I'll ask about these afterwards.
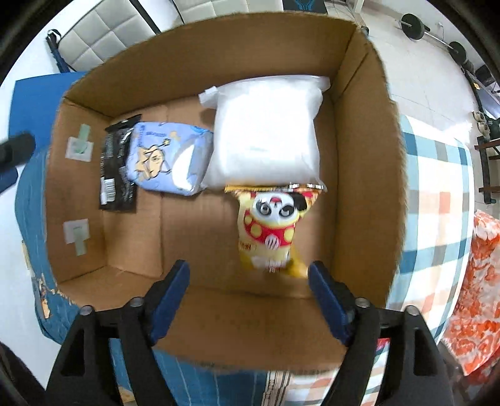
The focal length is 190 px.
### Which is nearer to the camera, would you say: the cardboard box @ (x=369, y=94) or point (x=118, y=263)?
The cardboard box @ (x=369, y=94), I think.

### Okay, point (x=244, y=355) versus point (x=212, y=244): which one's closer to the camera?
Point (x=244, y=355) is the nearer one.

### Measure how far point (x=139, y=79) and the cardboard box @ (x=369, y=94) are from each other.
I get 0.219 meters.

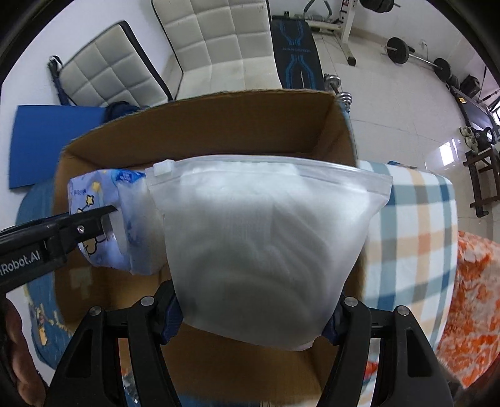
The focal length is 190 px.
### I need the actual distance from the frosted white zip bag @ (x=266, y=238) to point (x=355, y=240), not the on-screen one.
I'd say 0.036 meters.

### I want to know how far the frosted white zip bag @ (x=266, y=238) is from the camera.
0.073 meters from the camera.

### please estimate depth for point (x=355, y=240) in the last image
0.068 meters.

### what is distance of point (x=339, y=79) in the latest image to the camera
It's about 0.890 meters away.

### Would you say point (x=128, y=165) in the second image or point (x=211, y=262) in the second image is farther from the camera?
I'd go with point (x=128, y=165) in the second image.

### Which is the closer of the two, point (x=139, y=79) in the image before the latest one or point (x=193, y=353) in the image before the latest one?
Point (x=193, y=353) in the image before the latest one is closest.

